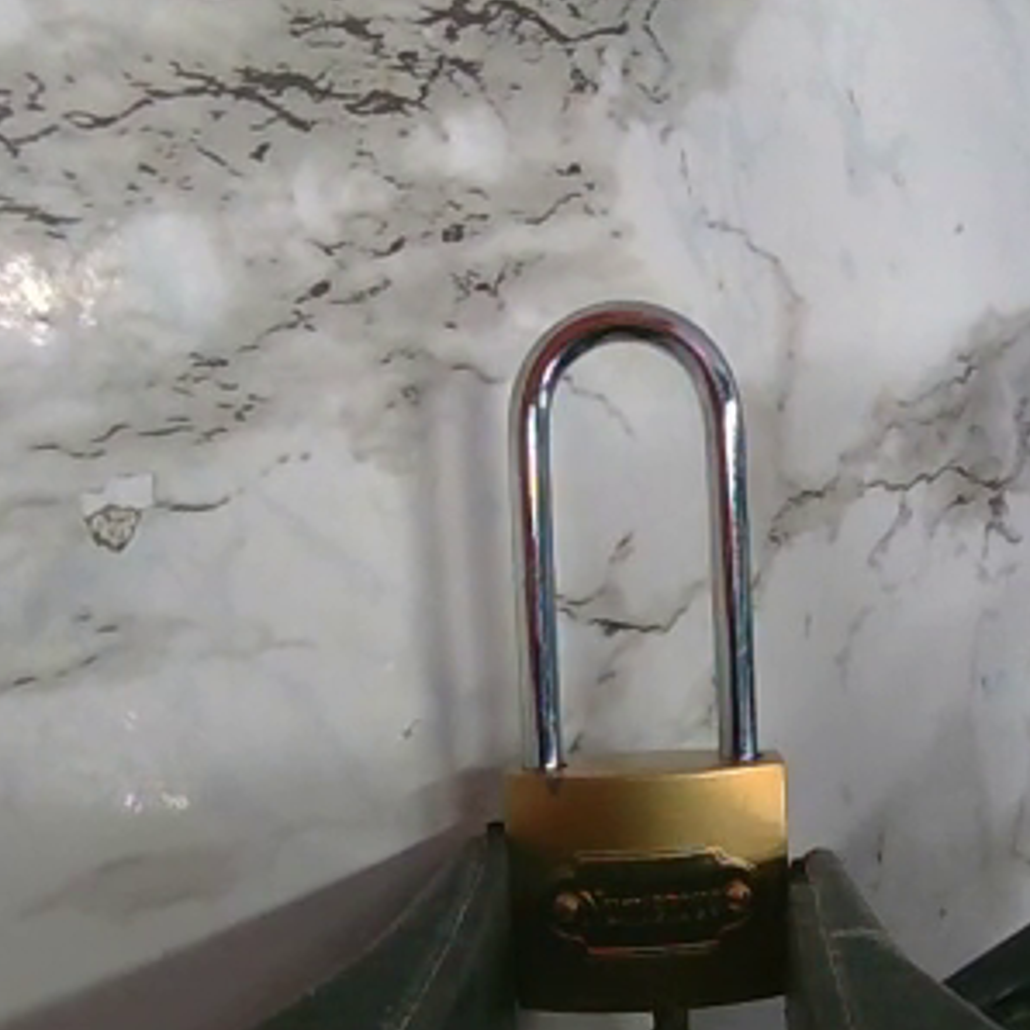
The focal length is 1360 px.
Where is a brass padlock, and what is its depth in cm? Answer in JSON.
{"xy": [648, 855], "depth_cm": 14.0}
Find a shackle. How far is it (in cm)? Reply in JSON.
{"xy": [554, 350], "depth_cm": 14.1}
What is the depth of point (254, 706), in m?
0.129
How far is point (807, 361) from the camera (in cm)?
20.0
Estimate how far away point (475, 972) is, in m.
0.107
